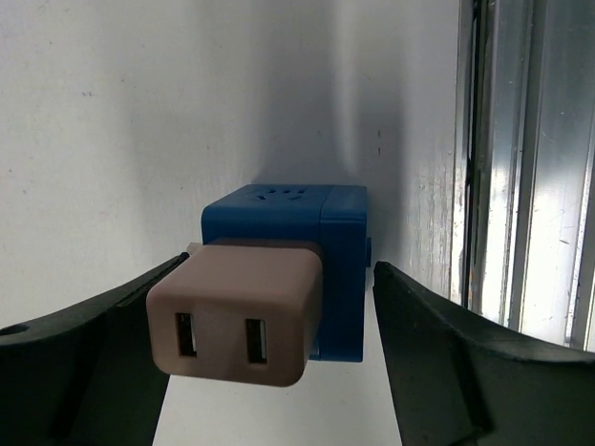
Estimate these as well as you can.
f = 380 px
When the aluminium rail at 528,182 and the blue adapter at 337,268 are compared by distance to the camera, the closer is the blue adapter.
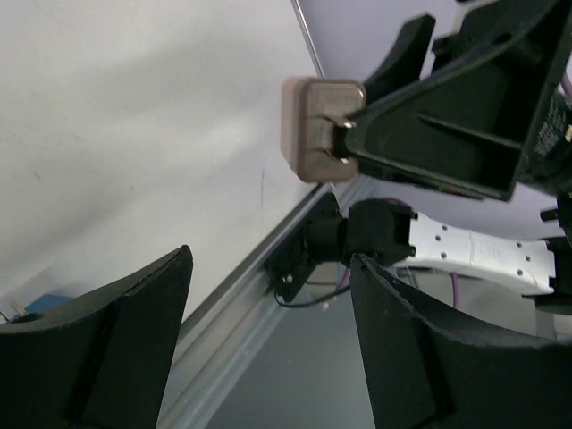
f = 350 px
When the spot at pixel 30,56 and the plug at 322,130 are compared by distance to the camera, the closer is the plug at 322,130.
